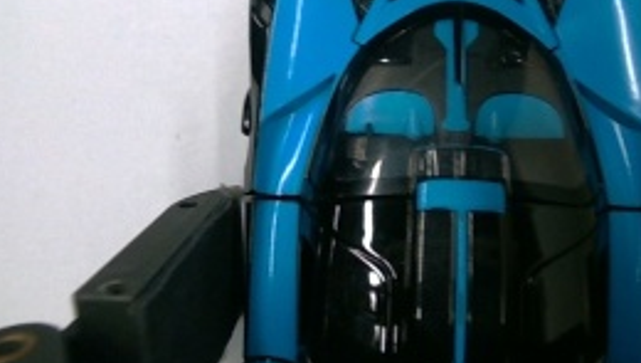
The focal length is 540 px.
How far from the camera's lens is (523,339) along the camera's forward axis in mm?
66

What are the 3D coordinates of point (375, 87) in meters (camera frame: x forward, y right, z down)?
(0.073, 0.008, -0.013)

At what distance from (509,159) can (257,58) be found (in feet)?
0.12

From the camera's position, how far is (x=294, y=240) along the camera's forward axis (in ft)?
0.24

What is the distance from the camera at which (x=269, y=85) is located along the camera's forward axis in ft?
0.24

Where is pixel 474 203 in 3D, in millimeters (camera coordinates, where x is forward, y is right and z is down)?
(64, 19, 3)

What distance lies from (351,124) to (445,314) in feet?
0.09

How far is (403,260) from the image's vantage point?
0.222 feet

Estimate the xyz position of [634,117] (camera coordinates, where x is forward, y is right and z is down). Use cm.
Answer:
(6.7, 4.2, -0.9)

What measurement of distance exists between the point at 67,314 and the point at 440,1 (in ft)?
0.28

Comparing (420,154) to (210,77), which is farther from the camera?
(210,77)

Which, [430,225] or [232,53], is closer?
[430,225]

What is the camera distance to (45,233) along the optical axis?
11.4 cm

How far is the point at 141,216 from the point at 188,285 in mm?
42

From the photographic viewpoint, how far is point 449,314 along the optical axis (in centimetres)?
6.3

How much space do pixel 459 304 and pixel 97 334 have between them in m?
0.04

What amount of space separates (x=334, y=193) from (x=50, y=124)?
0.238ft

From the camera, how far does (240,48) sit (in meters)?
0.11

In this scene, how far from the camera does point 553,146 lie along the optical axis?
2.69 inches

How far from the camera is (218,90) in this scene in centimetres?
11.1

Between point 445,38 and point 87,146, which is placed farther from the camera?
point 87,146
